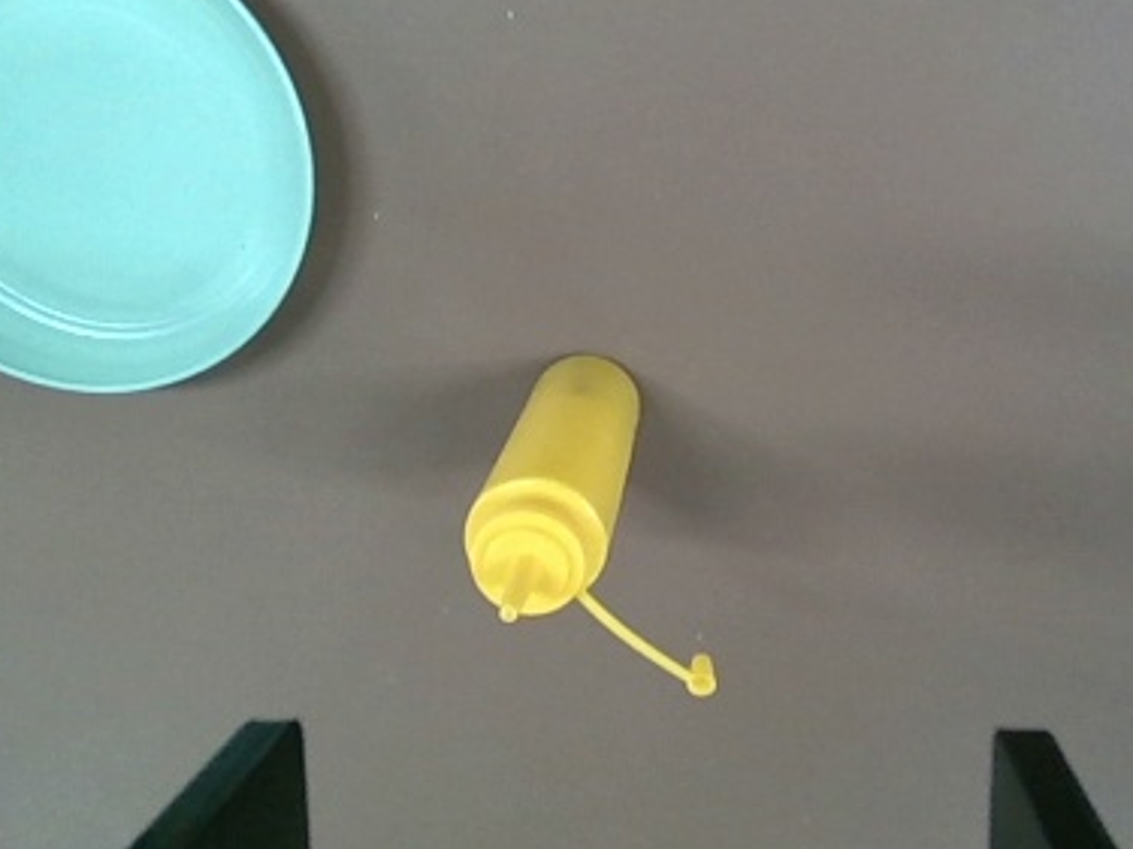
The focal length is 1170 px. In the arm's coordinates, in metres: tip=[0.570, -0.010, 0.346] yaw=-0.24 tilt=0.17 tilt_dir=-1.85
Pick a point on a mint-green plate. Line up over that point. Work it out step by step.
Mint-green plate: at (58, 125)
Going straight down, the gripper lands at: (706, 238)
Gap right in the picture ≈ -0.267 m
Gap up in the picture ≈ 0.051 m
Picture right, in the arm's axes = (cos(yaw), sin(yaw)) = (cos(-0.24), sin(-0.24)) = (0.971, -0.238)
Picture up, in the arm's axes = (-sin(yaw), cos(yaw)) = (0.238, 0.971)
Move = gap right · picture right + gap up · picture up = -0.267 · (0.971, -0.238) + 0.051 · (0.238, 0.971) = (-0.247, 0.113) m
New position = tip + move = (0.570, -0.010) + (-0.247, 0.113) = (0.323, 0.103) m
Distance to move = √((-0.247)² + 0.113²) = 0.272 m
Lined up before the move (within 0.02 m)? 0.272 ≥ 0.02, so no
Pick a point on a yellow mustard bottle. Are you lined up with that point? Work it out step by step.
Yellow mustard bottle: at (542, 518)
Going straight down, the gripper lands at: (706, 238)
Gap right in the picture ≈ -0.051 m
Gap up in the picture ≈ -0.061 m
Picture right, in the arm's axes = (cos(yaw), sin(yaw)) = (cos(-0.24), sin(-0.24)) = (0.971, -0.238)
Picture up, in the arm's axes = (-sin(yaw), cos(yaw)) = (0.238, 0.971)
Move = gap right · picture right + gap up · picture up = -0.051 · (0.971, -0.238) + (-0.061) · (0.238, 0.971) = (-0.064, -0.047) m
New position = tip + move = (0.570, -0.010) + (-0.064, -0.047) = (0.506, -0.057) m
Distance to move = √((-0.064)² + (-0.047)²) = 0.079 m
Lined up (within 0.02 m)? 0.079 ≥ 0.02, so no
